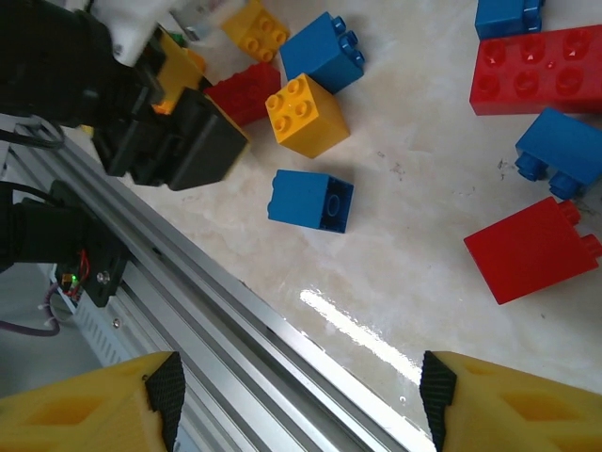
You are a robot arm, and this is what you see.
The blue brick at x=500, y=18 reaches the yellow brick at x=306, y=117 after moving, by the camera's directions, 87 millimeters left, 30 millimeters down and 48 millimeters forward.
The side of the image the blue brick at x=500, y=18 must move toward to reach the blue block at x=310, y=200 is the left.
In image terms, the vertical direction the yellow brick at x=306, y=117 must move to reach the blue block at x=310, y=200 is down.
